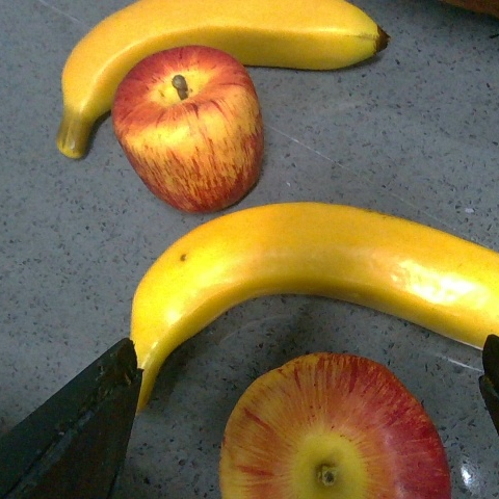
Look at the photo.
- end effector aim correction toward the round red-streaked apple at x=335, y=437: Right 11 mm and down 31 mm.
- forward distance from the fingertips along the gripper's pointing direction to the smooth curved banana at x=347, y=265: 62 mm.
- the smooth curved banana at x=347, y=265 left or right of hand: Right.
